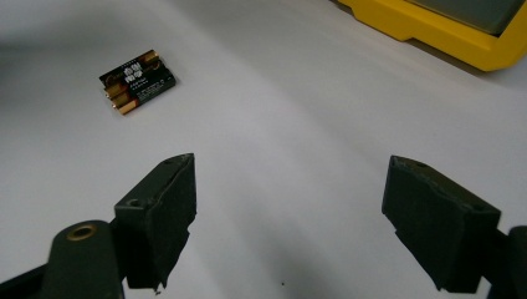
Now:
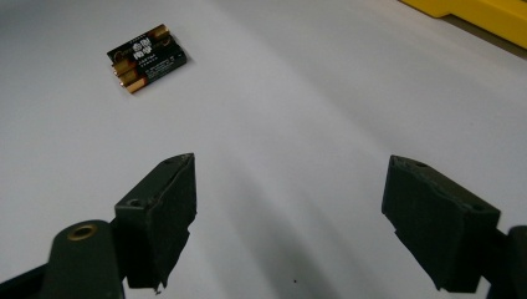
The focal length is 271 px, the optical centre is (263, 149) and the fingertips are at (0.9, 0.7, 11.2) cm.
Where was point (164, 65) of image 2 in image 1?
[155, 87]
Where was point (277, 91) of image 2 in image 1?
[264, 109]
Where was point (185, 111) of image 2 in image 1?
[176, 130]
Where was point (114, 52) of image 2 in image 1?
[106, 77]
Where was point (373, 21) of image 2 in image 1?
[346, 44]
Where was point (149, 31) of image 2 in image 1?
[140, 56]
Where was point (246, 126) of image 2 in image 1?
[236, 141]
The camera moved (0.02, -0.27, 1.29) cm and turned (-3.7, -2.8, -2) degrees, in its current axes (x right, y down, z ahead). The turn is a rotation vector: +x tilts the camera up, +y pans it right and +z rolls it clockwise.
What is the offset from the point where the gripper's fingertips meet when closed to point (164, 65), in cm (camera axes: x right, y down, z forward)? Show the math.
In image 1: (155, 87)
Lens distortion: small
With the camera's turn undone = (155, 87) rotated by (3.7, 2.8, 2) degrees = (171, 66)
Shift in x = 171 - 164 = 7 px, too small to triangulate
Depth ≈ 19.9 cm
Right of the camera = (x - centre x) · depth / focal length = (164 - 263) · 19.9 / 271 = -7.3 cm
Down from the camera = (y - centre y) · depth / focal length = (65 - 149) · 19.9 / 271 = -6.2 cm
From the fingertips = (right, down, depth) - fingertips = (-7.3, -6.2, 19.9) - (0.9, 0.7, 11.2) = (-8.2, -6.9, 8.7) cm
If I closed now, would that point be between the fingertips? no
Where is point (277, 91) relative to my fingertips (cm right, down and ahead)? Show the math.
In image 1: (264, 109)
Lens distortion: small
With the camera's turn undone = (264, 109) rotated by (3.7, 2.8, 2) degrees = (279, 91)
Shift in x = 279 - 277 = 2 px, too small to triangulate
Depth ≈ 17.9 cm
Right of the camera = (x - centre x) · depth / focal length = (277 - 263) · 17.9 / 271 = 0.9 cm
Down from the camera = (y - centre y) · depth / focal length = (91 - 149) · 17.9 / 271 = -3.8 cm
From the fingertips = (right, down, depth) - fingertips = (0.9, -3.8, 17.9) - (0.9, 0.7, 11.2) = (0.0, -4.5, 6.7) cm
If I closed now, would that point be between the fingertips? no
